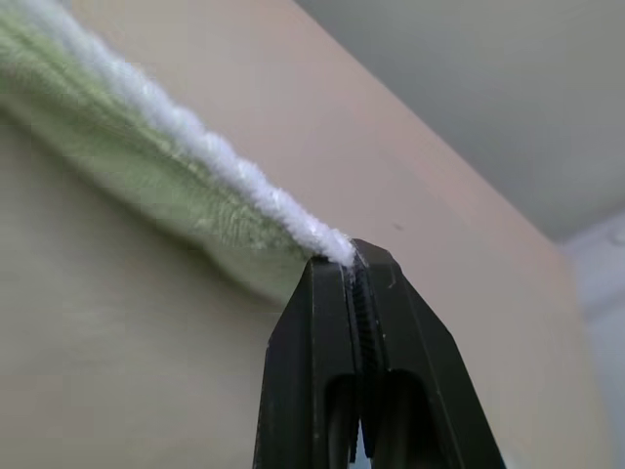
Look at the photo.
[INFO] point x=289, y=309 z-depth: 7 centimetres
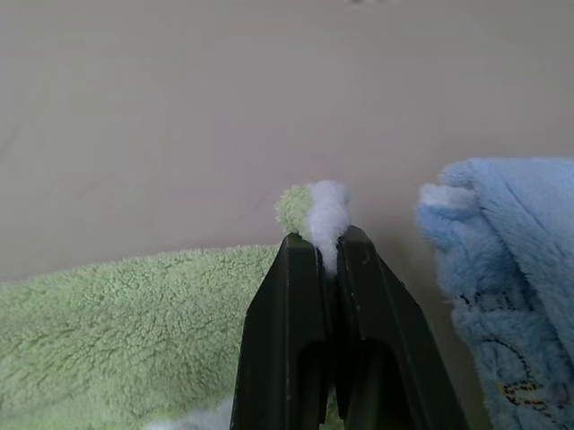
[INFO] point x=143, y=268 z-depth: 11 centimetres
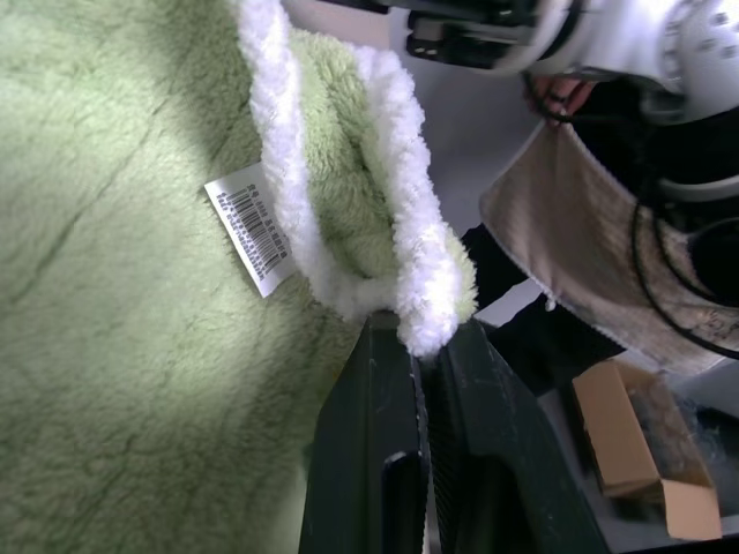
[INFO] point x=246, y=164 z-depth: 10 centimetres
